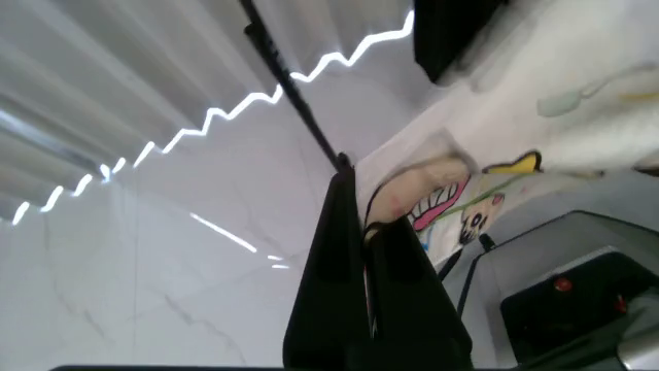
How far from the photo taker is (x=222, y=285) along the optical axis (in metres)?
1.162

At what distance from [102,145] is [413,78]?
123.6 centimetres

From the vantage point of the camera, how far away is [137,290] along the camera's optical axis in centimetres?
124.1

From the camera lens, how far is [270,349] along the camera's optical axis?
1.046 metres

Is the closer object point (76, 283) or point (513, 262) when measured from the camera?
point (513, 262)

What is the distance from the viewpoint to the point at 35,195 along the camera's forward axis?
1.424m

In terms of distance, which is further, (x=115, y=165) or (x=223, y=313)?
(x=115, y=165)

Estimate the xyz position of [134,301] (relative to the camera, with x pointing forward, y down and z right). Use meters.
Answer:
(1.228, 0.418, -0.725)

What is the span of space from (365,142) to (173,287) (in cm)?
88.0

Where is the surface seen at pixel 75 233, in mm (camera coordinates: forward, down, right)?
(1409, 189, -1087)

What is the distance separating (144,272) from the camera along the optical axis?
4.132ft

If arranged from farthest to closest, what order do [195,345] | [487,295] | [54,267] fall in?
[54,267], [195,345], [487,295]

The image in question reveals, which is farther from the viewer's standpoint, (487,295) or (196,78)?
(196,78)

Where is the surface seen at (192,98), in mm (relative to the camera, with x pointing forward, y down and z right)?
(1212, -333, -501)

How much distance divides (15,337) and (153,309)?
631 millimetres

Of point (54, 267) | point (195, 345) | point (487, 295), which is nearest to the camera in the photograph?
point (487, 295)

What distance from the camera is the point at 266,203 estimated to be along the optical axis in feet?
4.061

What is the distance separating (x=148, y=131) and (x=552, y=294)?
137.5 centimetres

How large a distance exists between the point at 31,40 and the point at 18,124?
1.243 feet

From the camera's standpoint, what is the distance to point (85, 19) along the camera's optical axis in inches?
34.91

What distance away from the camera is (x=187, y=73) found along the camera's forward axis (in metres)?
1.121

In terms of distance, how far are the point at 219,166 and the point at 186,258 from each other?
0.376m

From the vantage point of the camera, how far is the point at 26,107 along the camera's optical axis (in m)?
1.066
